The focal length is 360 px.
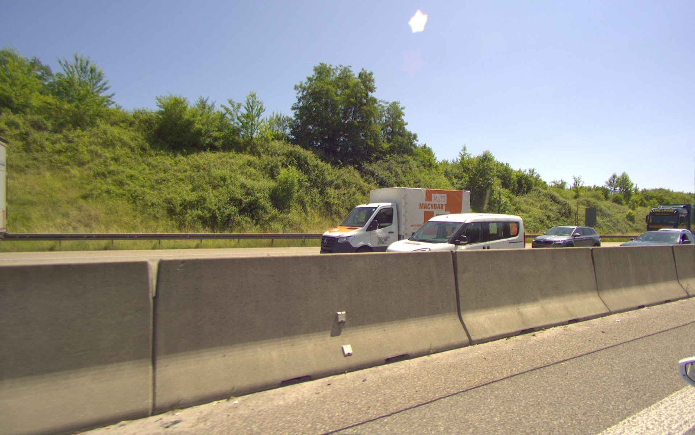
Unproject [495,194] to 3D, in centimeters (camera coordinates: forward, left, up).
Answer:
(3943, -1601, 271)

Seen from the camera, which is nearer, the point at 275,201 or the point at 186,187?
the point at 186,187

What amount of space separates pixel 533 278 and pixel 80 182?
26.4 m

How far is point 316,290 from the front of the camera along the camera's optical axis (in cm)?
370

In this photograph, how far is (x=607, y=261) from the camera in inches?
269

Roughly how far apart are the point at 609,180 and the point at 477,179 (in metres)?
44.0

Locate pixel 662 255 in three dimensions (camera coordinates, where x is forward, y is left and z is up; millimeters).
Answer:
(8151, -7147, -772)

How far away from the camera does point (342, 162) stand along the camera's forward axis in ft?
116

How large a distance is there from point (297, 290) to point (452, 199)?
38.6 ft

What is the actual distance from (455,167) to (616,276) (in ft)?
126

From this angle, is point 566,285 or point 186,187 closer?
point 566,285

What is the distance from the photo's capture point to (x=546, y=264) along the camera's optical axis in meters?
5.84

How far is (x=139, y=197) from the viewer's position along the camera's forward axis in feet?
74.1

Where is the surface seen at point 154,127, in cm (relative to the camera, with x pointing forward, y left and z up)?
(3159, 1738, 790)

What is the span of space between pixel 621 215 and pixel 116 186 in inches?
2475

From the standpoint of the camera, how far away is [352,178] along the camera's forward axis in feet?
108

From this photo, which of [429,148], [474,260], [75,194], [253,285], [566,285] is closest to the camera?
[253,285]

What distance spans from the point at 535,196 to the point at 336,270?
49264mm

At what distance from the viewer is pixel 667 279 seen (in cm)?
801

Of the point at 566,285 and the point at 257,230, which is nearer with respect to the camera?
the point at 566,285

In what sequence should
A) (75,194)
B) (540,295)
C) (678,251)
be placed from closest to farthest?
1. (540,295)
2. (678,251)
3. (75,194)

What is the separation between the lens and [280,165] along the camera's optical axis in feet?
102

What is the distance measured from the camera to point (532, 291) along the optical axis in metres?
5.50
